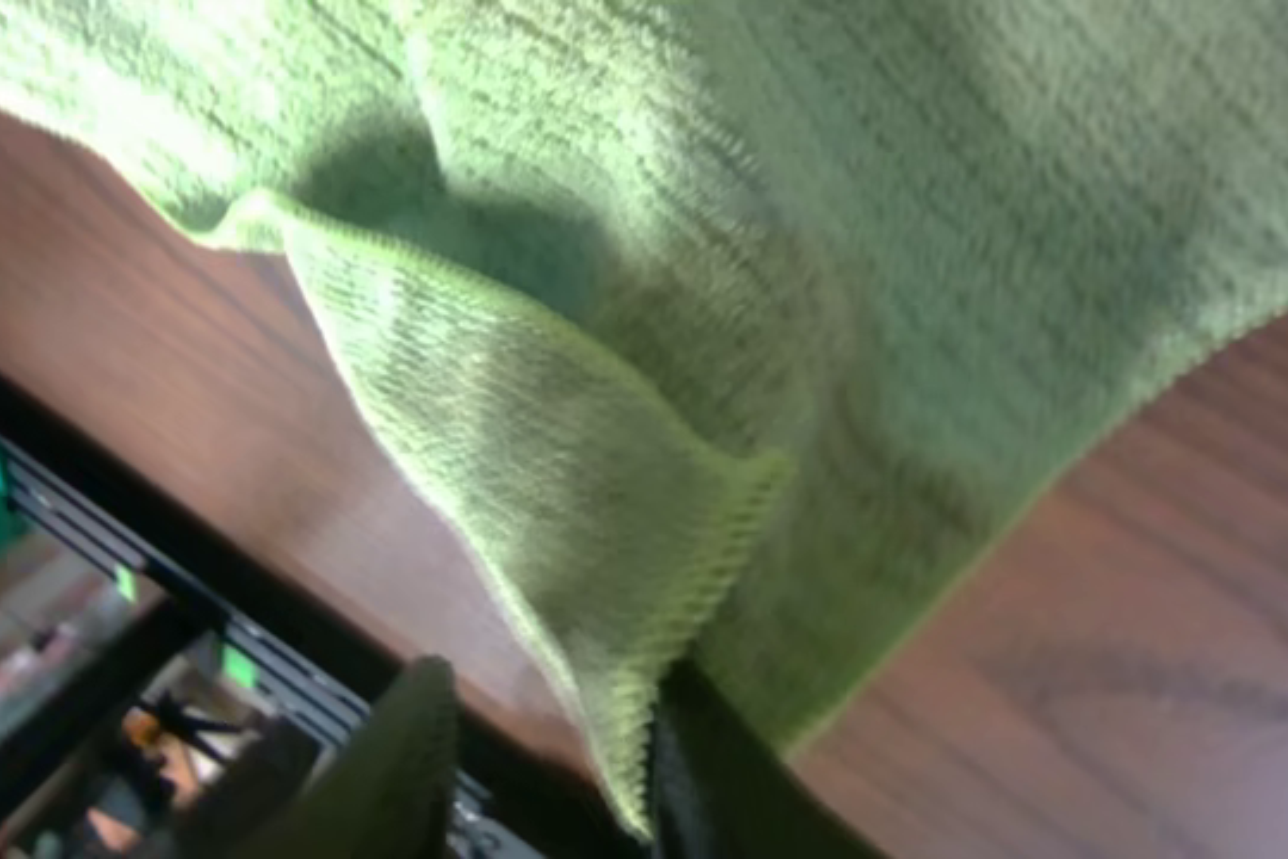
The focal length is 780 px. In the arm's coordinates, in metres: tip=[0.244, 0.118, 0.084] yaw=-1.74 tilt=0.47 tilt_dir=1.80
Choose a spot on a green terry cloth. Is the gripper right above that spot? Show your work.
Green terry cloth: at (762, 263)
Spot straight below the gripper: (733, 346)
Offset right in the picture ~ 0.006 m
Offset up in the picture ~ 0.030 m
Picture right, in the arm's axes = (cos(yaw), sin(yaw)) = (cos(-1.74), sin(-1.74)) = (-0.168, -0.986)
Picture up, in the arm's axes = (-sin(yaw), cos(yaw)) = (0.986, -0.168)
Move = offset right * picture right + offset up * picture up = 0.006 * (-0.168, -0.986) + 0.030 * (0.986, -0.168) = (0.029, -0.011) m
Target = tip + move = (0.244, 0.118) + (0.029, -0.011) = (0.273, 0.107) m
Distance to move = sqrt(0.029**2 + (-0.011)**2) = 0.031 m
Lined up (within 0.02 m)? 0.031 >= 0.02, so no
